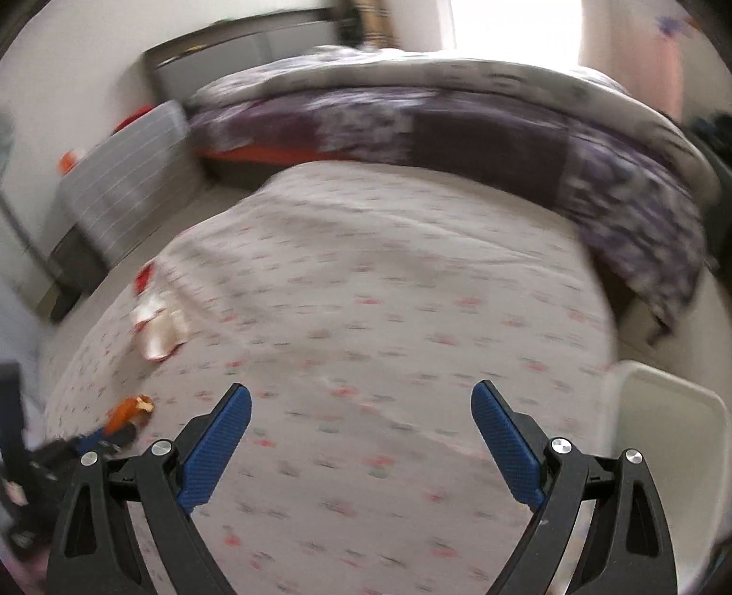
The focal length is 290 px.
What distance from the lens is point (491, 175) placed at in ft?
1.274

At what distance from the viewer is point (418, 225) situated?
12.50 inches

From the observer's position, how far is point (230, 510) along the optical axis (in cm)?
16.0

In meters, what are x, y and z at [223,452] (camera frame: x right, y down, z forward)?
(-0.048, 0.052, 0.080)

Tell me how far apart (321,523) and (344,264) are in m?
0.239

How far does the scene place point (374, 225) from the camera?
330 millimetres

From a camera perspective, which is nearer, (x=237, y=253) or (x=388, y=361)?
(x=388, y=361)

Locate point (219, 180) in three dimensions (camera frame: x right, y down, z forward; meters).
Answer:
(-0.689, -0.560, 1.184)

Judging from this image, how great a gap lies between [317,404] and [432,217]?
0.778 ft

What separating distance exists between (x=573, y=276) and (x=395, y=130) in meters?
0.378

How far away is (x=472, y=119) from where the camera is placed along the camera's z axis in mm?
367

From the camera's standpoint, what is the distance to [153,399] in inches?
9.09

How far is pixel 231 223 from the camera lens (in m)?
0.406

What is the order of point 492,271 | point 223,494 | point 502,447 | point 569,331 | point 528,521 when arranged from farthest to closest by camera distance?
1. point 492,271
2. point 569,331
3. point 223,494
4. point 528,521
5. point 502,447

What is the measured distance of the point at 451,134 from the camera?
39.5 cm

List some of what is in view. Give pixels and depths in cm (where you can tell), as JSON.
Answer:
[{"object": "purple patterned duvet", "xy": [463, 125], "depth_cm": 37.7}, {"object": "white bin", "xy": [671, 445]}, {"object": "sheet", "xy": [391, 302], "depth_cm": 26.4}]

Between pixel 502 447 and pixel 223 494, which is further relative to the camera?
pixel 223 494

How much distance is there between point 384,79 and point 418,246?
526 mm
